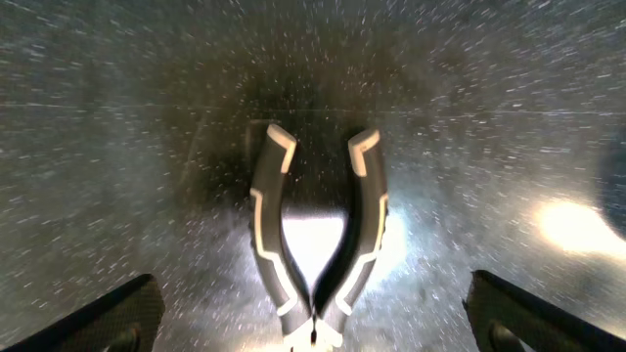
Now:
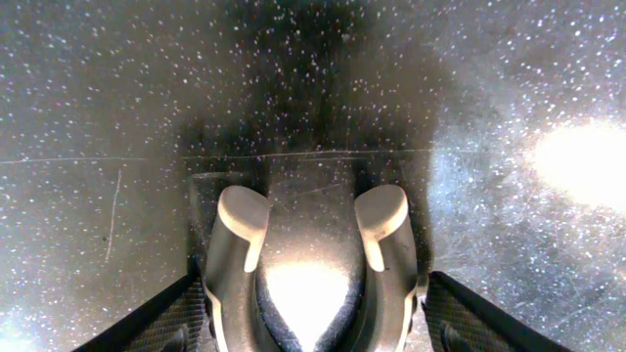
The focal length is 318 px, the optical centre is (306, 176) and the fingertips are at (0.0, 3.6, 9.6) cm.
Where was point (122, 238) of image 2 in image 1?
[195, 163]
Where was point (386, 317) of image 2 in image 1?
[369, 205]
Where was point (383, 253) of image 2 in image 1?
[365, 162]
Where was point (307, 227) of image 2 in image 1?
[317, 160]
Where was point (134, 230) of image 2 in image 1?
[204, 158]
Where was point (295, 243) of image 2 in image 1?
[308, 174]
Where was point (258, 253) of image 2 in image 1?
[290, 160]
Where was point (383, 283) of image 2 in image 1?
[365, 184]
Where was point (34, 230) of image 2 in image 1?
[141, 154]
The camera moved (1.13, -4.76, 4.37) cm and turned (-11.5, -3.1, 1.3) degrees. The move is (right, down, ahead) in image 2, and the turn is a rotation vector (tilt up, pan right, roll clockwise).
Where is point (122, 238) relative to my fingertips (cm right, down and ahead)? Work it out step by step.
In image 1: (195, 163)
Lens distortion: small
Without the rotation = (195, 163) rotated by (11.5, 3.1, -1.3) degrees = (210, 101)
Parallax in y = 101 - 238 = -137 px
Pixels from centre = 101 - 176 = -75 px
Depth = (focal length * move down - pixels from centre * move ahead) / parallax = (318 * (-4.76) - (-75) * 4.37) / (-137) = (-1513.68 - (-327.75)) / (-137) = -1185.93 / (-137) = 8.7 cm
Right of the camera = (x - centre x) * depth / focal length = (122 - 306) * 8.7 / 318 = -5.0 cm
Down from the camera = (y - centre y) * depth / focal length = (238 - 176) * 8.7 / 318 = 1.7 cm
From the fingertips = (right, down, depth) - fingertips = (-5.0, 1.7, 8.7) - (0.0, 3.6, 9.6) = (-5.0, -1.9, -0.9) cm
Is that point where the fingertips would close? no
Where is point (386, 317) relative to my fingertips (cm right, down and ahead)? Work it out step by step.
In image 1: (369, 205)
Lens distortion: small
Without the rotation = (369, 205) rotated by (11.5, 3.1, -1.3) degrees = (387, 139)
Parallax in y = 139 - 317 = -178 px
Pixels from centre = 139 - 176 = -37 px
Depth = (focal length * move down - pixels from centre * move ahead) / parallax = (318 * (-4.76) - (-37) * 4.37) / (-178) = (-1513.68 - (-161.69)) / (-178) = -1351.99 / (-178) = 7.6 cm
Right of the camera = (x - centre x) * depth / focal length = (386 - 306) * 7.6 / 318 = 1.9 cm
Down from the camera = (y - centre y) * depth / focal length = (317 - 176) * 7.6 / 318 = 3.4 cm
From the fingertips = (right, down, depth) - fingertips = (1.9, 3.4, 7.6) - (0.0, 3.6, 9.6) = (1.9, -0.2, -2.0) cm
Is that point where the fingertips would close? maybe
